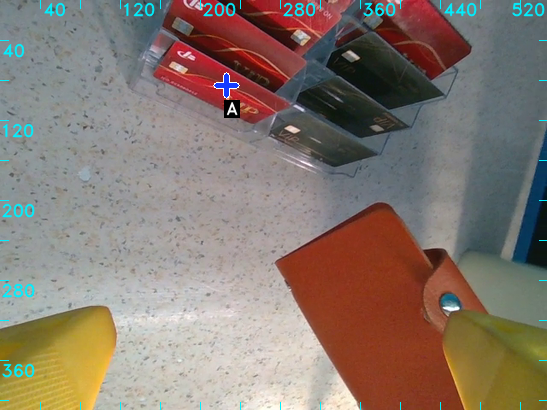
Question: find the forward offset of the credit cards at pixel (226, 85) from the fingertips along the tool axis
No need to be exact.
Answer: 17 centimetres

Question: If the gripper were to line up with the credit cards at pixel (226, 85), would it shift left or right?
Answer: left

